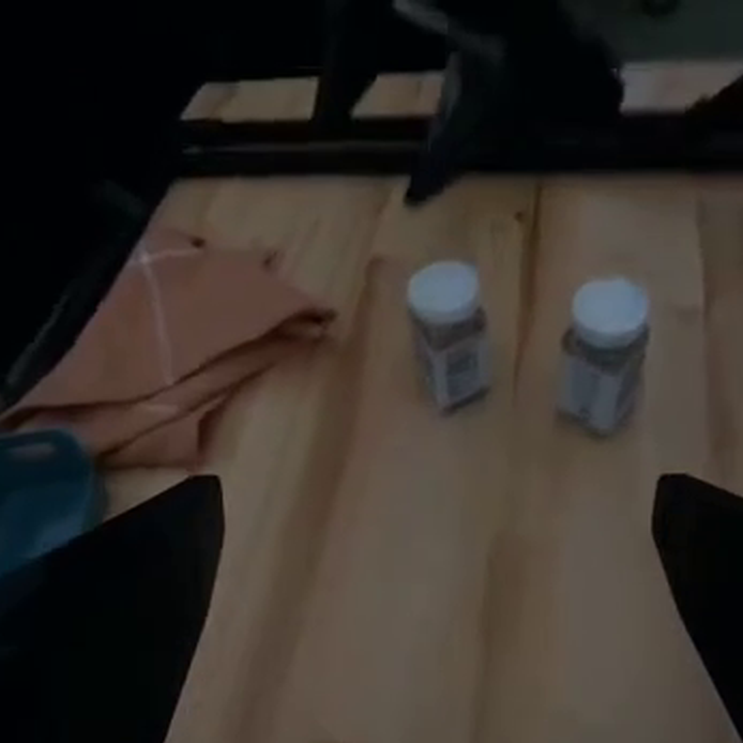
[request] Looking at this frame, how far are the fingertips from the round lid at pixel (607, 300)?
[reply] 0.332 metres
[request] Check the distance from my fingertips to the tan-lidded jar at pixel (442, 290).
[reply] 0.341 metres
